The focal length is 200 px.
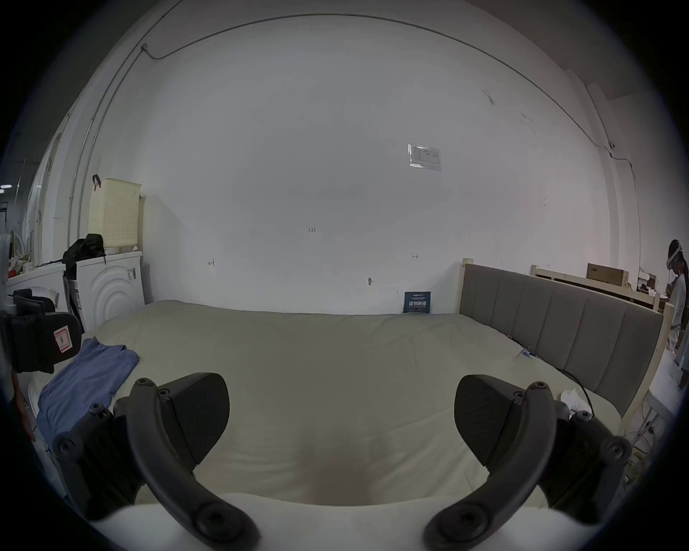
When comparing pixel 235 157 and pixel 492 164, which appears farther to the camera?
pixel 492 164

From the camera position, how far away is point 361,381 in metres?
0.527

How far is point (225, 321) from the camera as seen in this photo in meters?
0.888

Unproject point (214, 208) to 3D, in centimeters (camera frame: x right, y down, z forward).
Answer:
(-79.1, -41.0, 103.6)

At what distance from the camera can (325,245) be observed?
1115 millimetres

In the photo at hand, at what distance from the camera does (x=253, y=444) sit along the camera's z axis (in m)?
0.281

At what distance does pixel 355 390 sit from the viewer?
48.4 centimetres

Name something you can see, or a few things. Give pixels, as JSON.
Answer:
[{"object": "grey headboard", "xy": [559, 329]}]

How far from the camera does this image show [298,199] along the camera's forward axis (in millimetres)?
1068

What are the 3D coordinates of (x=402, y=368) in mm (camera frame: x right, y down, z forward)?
(183, 291, 587)

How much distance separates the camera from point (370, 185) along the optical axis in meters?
1.081

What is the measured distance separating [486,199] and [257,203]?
4.864 feet

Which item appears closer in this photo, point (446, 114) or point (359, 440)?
point (359, 440)

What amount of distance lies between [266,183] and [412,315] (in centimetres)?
112.4

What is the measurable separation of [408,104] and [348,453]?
5.548 feet

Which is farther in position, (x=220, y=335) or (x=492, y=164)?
(x=492, y=164)

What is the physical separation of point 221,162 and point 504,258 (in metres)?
2.027

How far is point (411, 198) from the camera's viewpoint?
1.105 m
